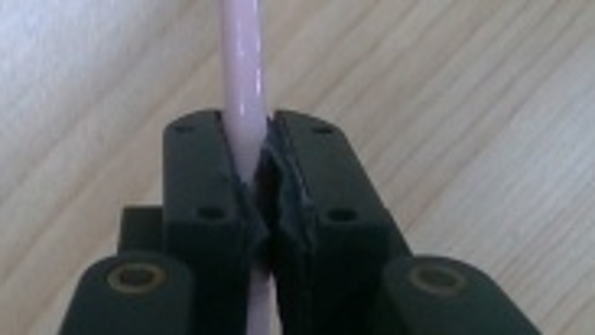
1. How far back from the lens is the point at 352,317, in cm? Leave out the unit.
8.6
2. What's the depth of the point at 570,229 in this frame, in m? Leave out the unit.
0.187
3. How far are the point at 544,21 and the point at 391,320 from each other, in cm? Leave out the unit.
12.9
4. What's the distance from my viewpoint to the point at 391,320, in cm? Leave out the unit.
7.6
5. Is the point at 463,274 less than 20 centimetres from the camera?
yes
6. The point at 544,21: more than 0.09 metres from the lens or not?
yes
